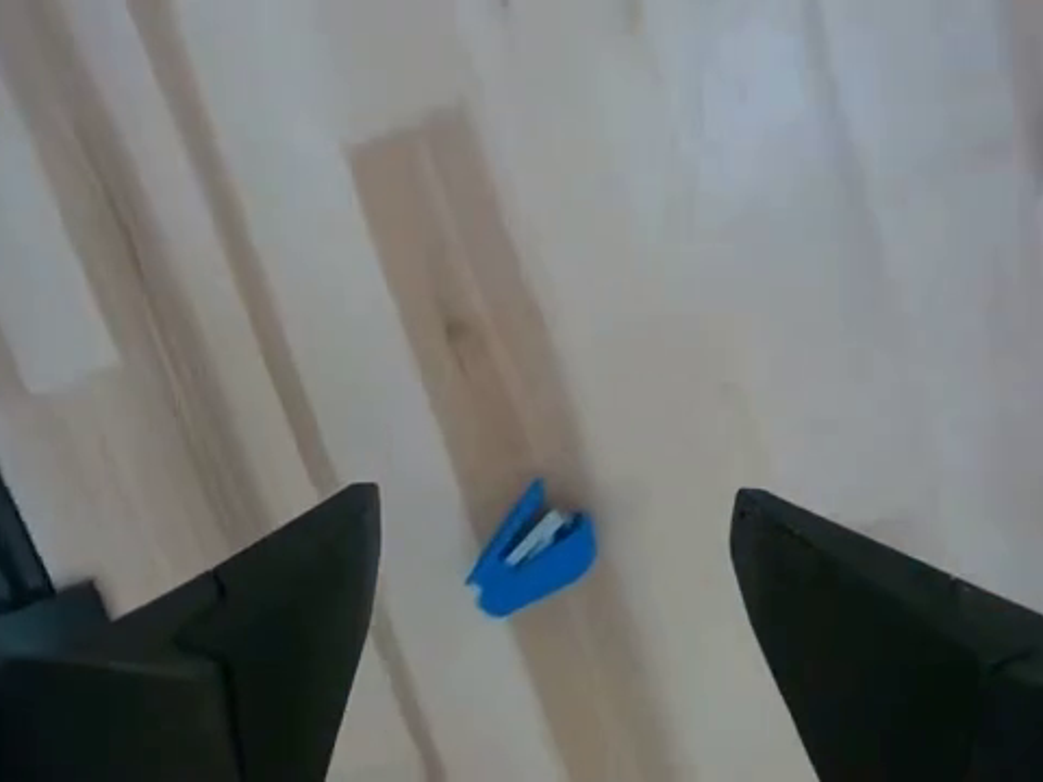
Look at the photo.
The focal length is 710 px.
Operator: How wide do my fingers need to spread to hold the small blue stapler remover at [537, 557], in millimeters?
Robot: 25mm
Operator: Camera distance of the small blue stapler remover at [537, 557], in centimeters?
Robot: It's 20.4cm away.
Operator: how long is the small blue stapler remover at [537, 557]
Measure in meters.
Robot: Approximately 0.038m.
